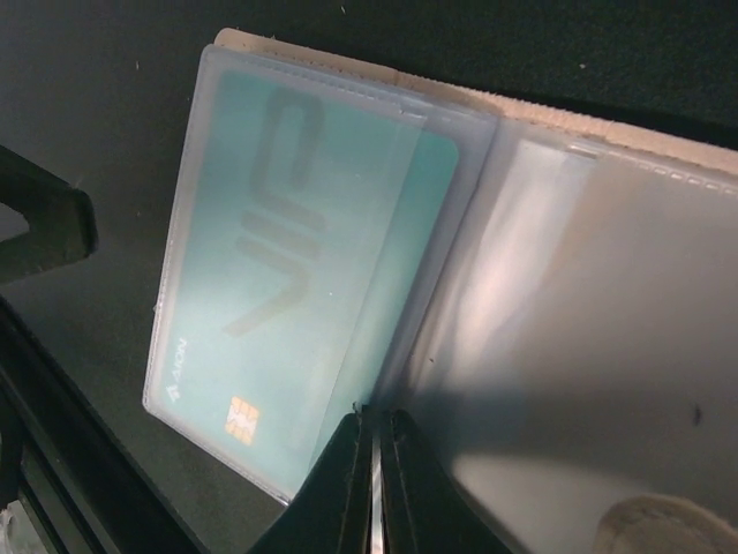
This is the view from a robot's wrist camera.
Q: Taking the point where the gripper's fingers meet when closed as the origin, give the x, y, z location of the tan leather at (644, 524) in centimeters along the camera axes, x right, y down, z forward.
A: (4.1, 0.5, -2.6)
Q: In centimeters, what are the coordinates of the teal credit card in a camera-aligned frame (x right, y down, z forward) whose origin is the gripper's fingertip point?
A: (-1.4, -5.1, 0.1)
